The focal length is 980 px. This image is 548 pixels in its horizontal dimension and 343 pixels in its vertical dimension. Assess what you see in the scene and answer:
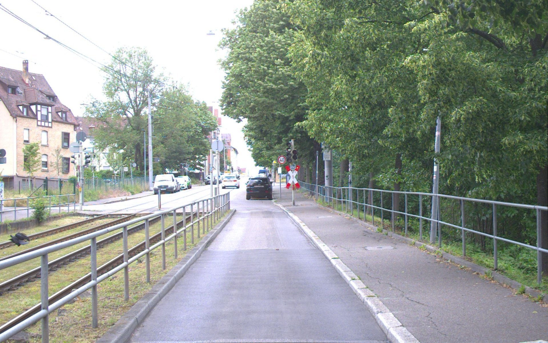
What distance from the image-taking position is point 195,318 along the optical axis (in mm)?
10231

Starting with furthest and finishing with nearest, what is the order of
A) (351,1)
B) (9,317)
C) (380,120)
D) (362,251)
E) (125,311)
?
1. (380,120)
2. (362,251)
3. (9,317)
4. (351,1)
5. (125,311)

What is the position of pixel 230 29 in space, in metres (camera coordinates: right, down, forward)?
(-2.64, -8.79, 62.58)

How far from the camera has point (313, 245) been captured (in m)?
21.9

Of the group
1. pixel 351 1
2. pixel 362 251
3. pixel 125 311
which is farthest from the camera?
pixel 362 251

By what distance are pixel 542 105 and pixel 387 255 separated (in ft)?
17.7

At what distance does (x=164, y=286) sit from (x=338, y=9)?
15.7ft

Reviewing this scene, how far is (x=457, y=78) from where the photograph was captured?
1192 cm

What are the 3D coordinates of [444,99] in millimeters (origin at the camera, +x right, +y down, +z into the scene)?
(2124, -834, 12044)

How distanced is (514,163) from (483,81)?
7.64 ft

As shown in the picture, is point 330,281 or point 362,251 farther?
point 362,251

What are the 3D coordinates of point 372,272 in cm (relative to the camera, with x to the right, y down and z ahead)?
(145, 151, 1423)

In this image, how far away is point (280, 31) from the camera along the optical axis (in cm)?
4236

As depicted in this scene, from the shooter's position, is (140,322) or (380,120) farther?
(380,120)

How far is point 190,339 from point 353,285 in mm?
4561

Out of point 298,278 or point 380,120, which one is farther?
point 380,120

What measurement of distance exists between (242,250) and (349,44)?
6374mm

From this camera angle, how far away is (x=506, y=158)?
496 inches

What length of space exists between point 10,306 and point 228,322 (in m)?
8.82

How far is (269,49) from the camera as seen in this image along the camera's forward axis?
42.9 metres

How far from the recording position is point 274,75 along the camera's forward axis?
43225mm

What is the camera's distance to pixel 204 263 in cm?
1715

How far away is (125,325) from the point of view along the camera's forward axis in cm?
927
